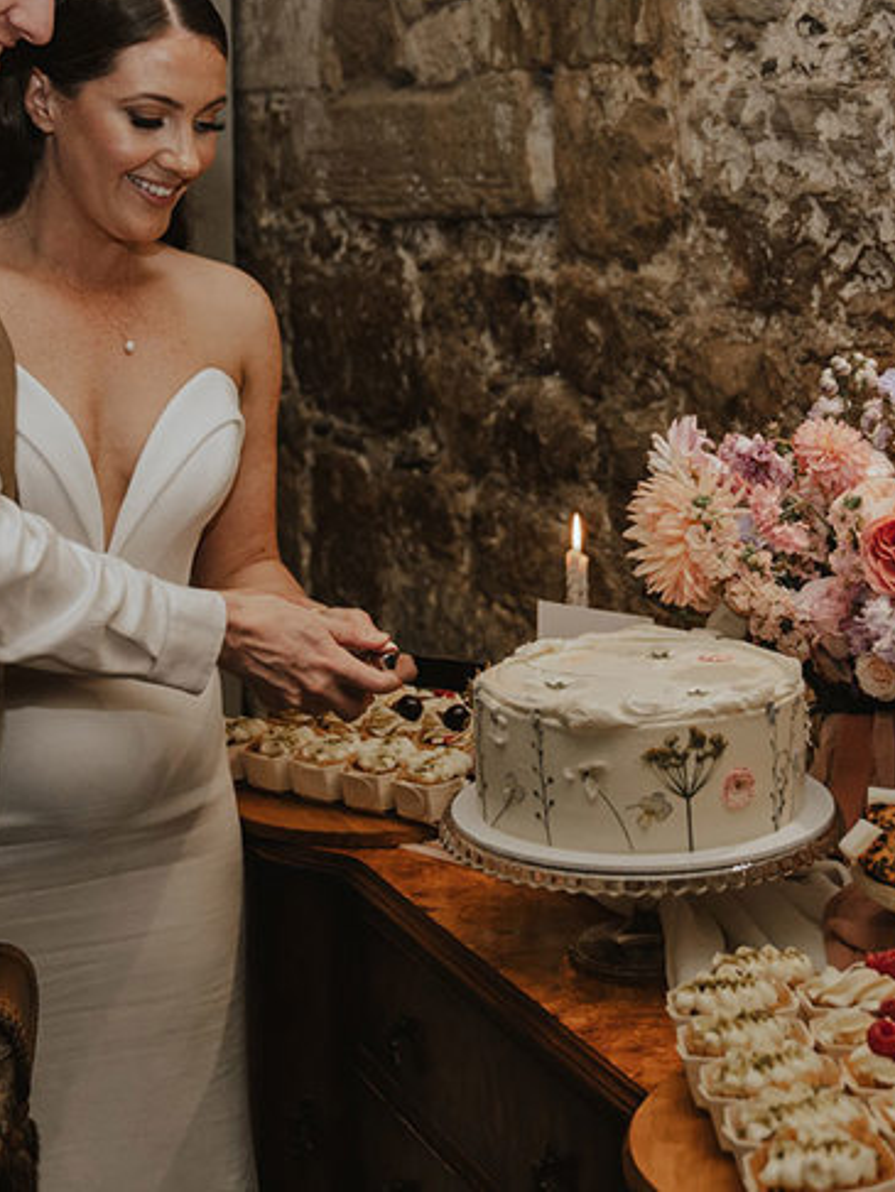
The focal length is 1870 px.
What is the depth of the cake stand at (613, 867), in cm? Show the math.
Endpoints: (443, 842), (833, 835)
Physical span ≈ 38.5 cm
Span in pixels = sqrt((833 - 443)^2 + (842 - 835)^2) = 390 px
Distance from the camera = focal length * physical span / span in pixels = 1870 * 38.5 / 390 = 184.6 cm
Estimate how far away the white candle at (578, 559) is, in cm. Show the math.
Endpoints: (577, 513), (576, 607)
Physical span ≈ 11.8 cm
Span in pixels = sqrt((577 - 576)^2 + (607 - 513)^2) = 94 px
Distance from the camera = focal length * physical span / span in pixels = 1870 * 11.8 / 94 = 234.7 cm
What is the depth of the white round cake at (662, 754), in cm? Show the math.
Endpoints: (472, 737), (810, 737)
Physical span ≈ 33.2 cm
Span in pixels = 810 - 472 = 338 px
Distance from the camera = focal length * physical span / span in pixels = 1870 * 33.2 / 338 = 183.7 cm
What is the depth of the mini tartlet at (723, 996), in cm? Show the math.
Endpoints: (666, 1004), (793, 992)
Physical span ≈ 11.3 cm
Span in pixels = sqrt((793 - 666)^2 + (1004 - 992)^2) = 128 px
Distance from the camera = focal length * physical span / span in pixels = 1870 * 11.3 / 128 = 165.1 cm
